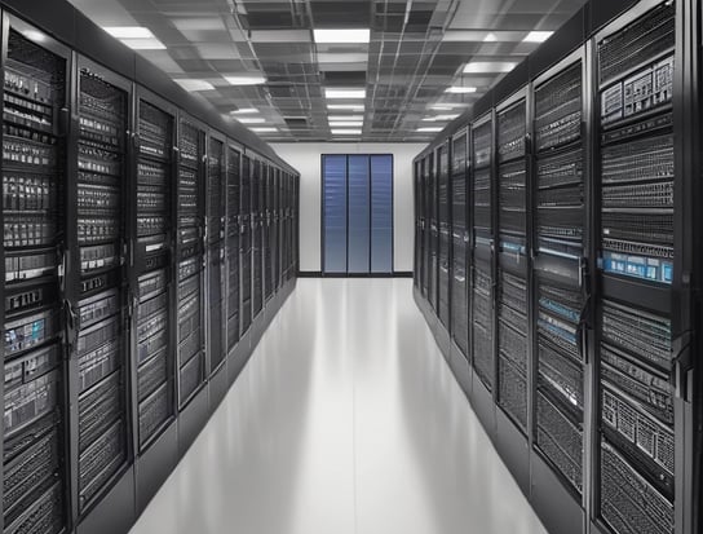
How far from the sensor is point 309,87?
746 centimetres

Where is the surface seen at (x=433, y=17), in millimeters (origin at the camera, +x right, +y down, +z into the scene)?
(647, -1964, 4803)

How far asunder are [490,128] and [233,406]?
257 centimetres

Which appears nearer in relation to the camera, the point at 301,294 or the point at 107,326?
the point at 107,326

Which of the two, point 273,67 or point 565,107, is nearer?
point 565,107

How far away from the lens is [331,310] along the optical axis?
8.84m

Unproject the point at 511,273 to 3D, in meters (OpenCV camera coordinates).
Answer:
(0.85, 0.03, 3.28)

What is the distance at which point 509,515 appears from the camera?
107 inches

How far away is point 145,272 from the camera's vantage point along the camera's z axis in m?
2.86

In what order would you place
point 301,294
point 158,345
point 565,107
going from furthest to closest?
point 301,294 > point 158,345 > point 565,107

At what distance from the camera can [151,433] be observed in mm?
2942

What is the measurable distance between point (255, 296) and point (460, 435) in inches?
128

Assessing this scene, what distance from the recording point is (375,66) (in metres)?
6.42

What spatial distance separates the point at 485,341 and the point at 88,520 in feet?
8.40

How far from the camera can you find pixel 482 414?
154 inches

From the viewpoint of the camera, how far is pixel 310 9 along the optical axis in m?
4.65

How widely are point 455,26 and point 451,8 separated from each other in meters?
0.48

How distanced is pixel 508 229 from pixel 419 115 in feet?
21.6

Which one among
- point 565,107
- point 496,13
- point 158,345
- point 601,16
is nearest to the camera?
point 601,16

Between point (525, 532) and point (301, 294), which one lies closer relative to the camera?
point (525, 532)

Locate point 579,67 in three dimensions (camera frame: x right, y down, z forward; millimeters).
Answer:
(832, -726, 2216)

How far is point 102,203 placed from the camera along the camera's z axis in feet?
7.82

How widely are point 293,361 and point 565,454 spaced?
3601mm
